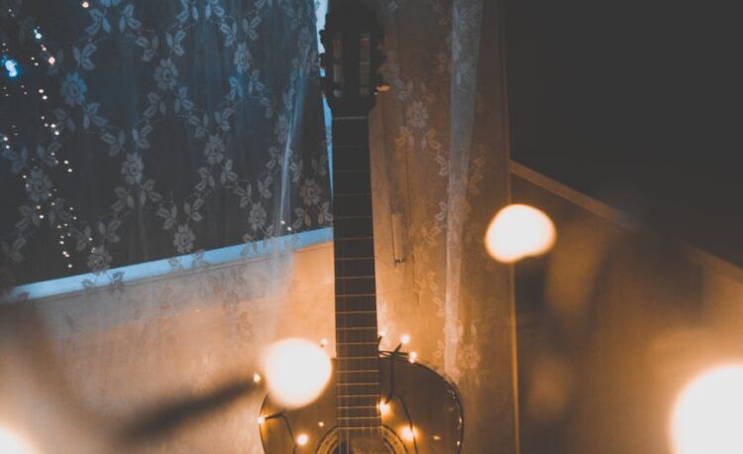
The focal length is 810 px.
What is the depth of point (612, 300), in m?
1.081
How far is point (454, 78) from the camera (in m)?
1.329
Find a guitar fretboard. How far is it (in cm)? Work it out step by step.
Location: (354, 280)
Edge pixels: (348, 119), (360, 431)
Apparent size = √((360 − 348)² + (431 − 119)²) = 312 px
Physical size ≈ 43.0 cm
Distance from the camera = focal length × physical size ÷ apparent size = 810 × 43.0 ÷ 312 = 111.6 cm
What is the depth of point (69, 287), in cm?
117.3
